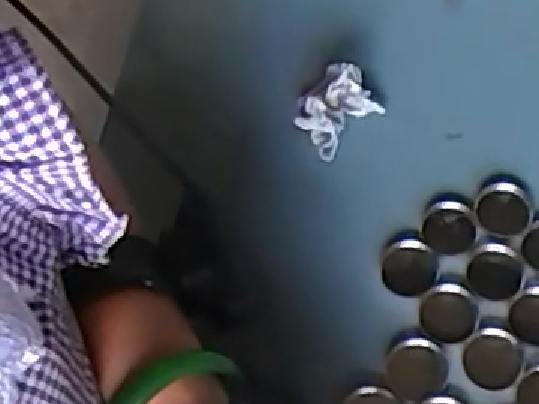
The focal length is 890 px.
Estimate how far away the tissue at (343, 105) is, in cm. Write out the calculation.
Edges: (296, 127), (361, 68)
Actual size: about 5.5 cm
Size in the image = sqrt((361 - 296)^2 + (127 - 68)^2) = 88 px
Depth = focal length * actual size / size in the image = 890 * 5.5 / 88 = 55.6 cm
